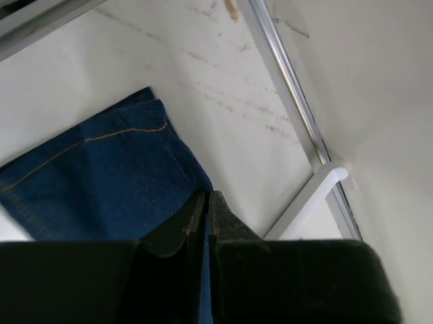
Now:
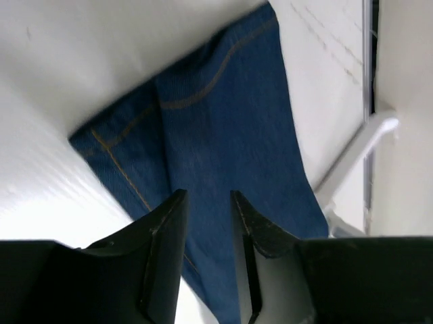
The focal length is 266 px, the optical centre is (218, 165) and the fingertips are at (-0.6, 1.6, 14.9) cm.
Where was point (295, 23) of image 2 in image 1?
[188, 95]
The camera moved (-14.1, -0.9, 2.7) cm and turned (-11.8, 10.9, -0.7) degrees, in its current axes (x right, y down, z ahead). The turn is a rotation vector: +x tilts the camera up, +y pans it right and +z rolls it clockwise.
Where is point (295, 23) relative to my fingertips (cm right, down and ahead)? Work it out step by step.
Match in image 1: (188, 95)
Lens distortion: small
With the camera's turn undone = (188, 95) rotated by (11.8, -10.9, 0.7) degrees = (131, 27)
Parallax in x = 131 - 295 = -164 px
Pixels from centre = 131 - 218 = -87 px
Depth = (focal length * move right - pixels from centre * move ahead) / parallax = (266 * (-14.1) - (-87) * 2.7) / (-164) = (-3750.6 - (-234.9)) / (-164) = -3515.7 / (-164) = 21.4 cm
Right of the camera ≈ 6.4 cm
Down from the camera ≈ -11.6 cm
Offset = (right, down, depth) - fingertips = (6.4, -11.6, 21.4) - (-0.6, 1.6, 14.9) = (7.0, -13.2, 6.5) cm
Would closing now pinch that exact spot? no
